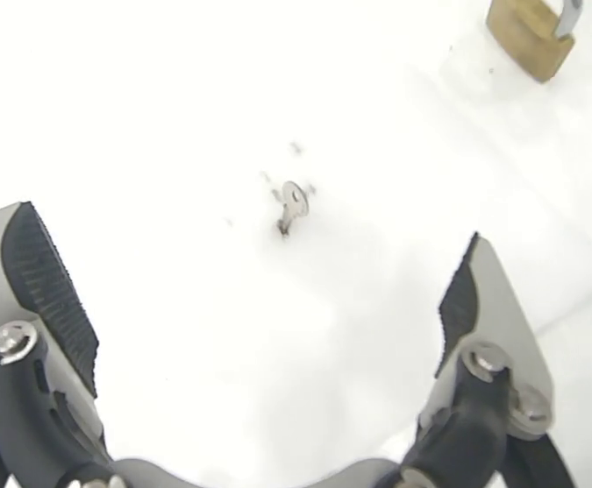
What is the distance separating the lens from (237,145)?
245mm

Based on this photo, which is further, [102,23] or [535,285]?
[102,23]

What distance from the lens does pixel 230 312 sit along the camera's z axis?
234 mm

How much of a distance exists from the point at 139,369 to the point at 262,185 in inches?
5.12

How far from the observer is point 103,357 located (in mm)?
252

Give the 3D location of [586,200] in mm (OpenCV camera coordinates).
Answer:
(136, -20, 200)

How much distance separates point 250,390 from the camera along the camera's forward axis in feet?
0.745

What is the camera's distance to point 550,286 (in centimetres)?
19.8

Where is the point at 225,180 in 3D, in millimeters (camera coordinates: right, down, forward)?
(-42, -38, 245)

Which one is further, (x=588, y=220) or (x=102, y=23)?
(x=102, y=23)

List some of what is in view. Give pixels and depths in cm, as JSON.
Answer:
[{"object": "key", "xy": [290, 201], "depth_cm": 23.1}, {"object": "lock", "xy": [531, 24], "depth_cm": 18.4}]

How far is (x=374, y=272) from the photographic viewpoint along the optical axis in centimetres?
21.7

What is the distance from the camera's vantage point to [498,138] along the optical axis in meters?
0.211

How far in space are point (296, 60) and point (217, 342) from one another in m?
0.169

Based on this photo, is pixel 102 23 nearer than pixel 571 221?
No

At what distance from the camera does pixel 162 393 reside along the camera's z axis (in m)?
0.239

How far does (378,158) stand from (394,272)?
0.061 metres

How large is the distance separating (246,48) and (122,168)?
0.111 meters
